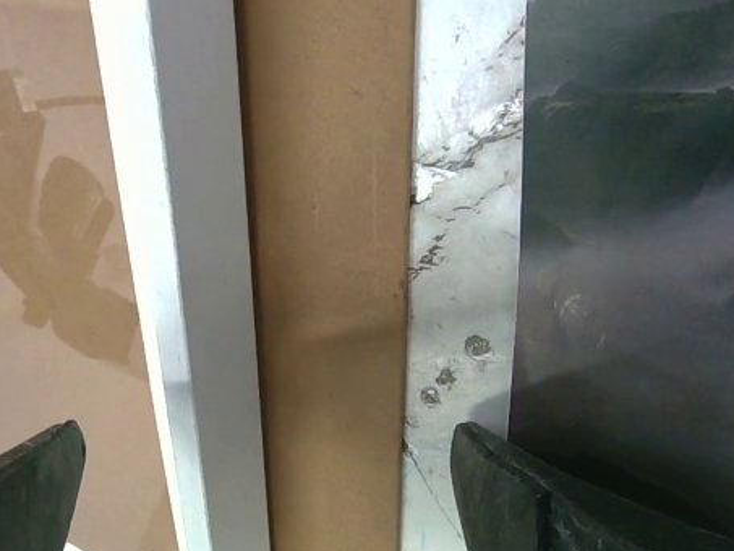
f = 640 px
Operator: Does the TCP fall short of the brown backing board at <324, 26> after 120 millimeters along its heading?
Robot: No
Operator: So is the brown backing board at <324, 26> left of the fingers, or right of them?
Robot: Right
